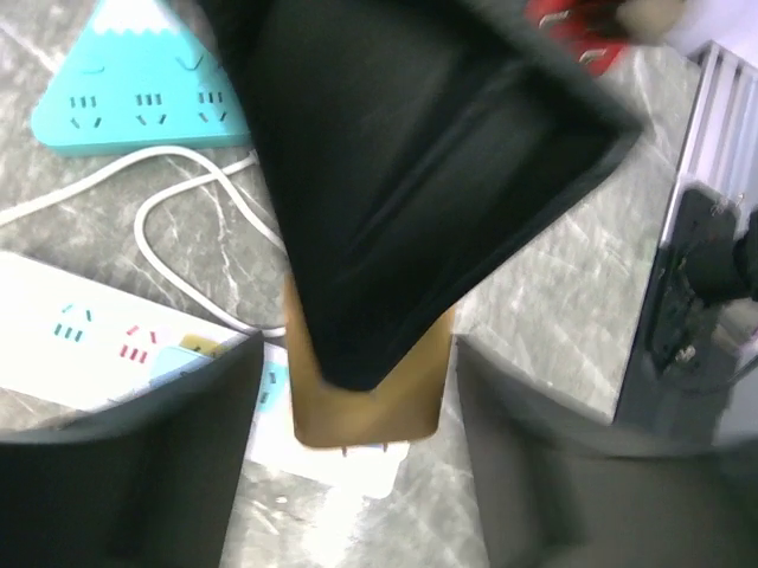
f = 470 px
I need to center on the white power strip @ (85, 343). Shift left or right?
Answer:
To grasp the white power strip @ (85, 343), the jaws have to slide left.
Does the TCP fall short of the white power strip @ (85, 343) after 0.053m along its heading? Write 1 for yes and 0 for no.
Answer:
1
